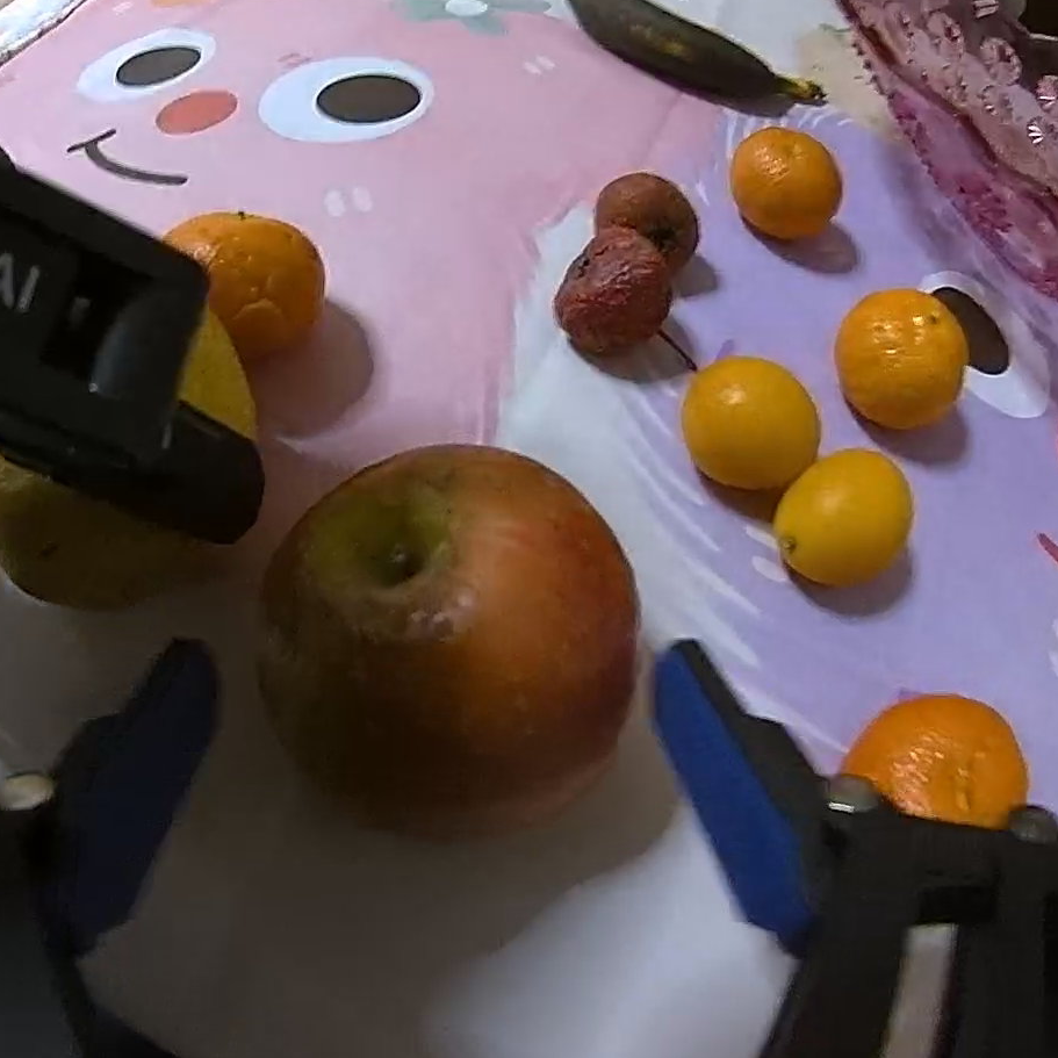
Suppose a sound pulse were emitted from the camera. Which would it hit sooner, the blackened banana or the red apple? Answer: the red apple
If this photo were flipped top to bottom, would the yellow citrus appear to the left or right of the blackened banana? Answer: left
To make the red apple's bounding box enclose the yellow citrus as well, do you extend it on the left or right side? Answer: left
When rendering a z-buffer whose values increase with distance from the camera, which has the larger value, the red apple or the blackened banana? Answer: the blackened banana
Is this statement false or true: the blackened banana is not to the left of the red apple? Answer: true
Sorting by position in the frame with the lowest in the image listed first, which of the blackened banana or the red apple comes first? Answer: the red apple
